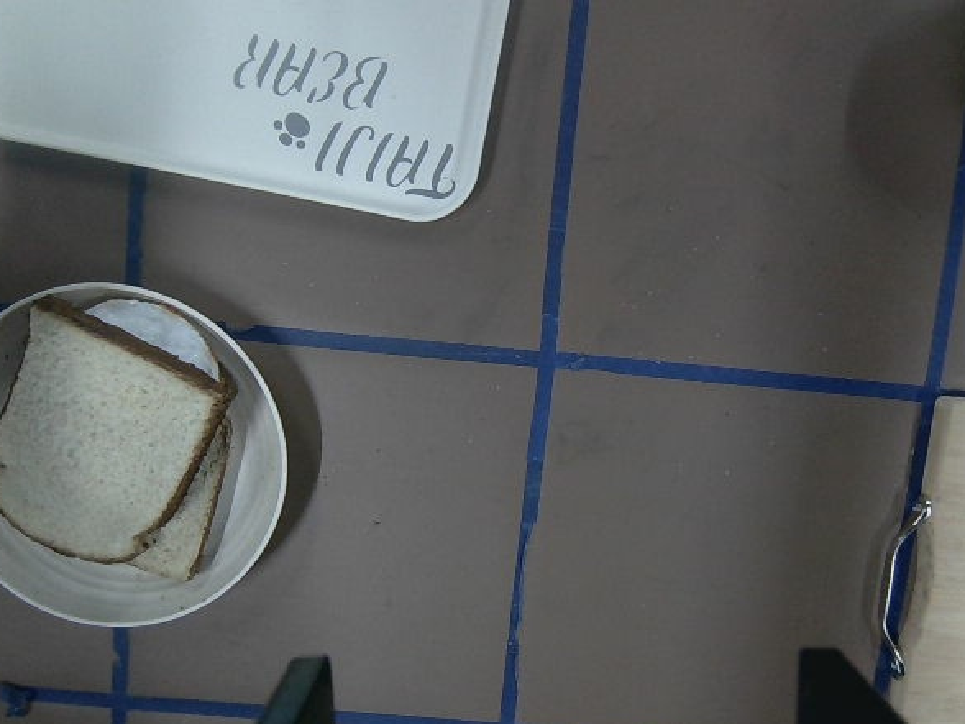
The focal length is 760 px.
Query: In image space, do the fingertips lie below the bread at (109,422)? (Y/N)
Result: Y
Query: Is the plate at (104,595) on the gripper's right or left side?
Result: left
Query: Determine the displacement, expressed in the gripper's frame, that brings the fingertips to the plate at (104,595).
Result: left by 25.2 cm, down by 9.5 cm and forward by 28.6 cm
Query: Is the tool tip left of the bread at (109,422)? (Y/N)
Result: N
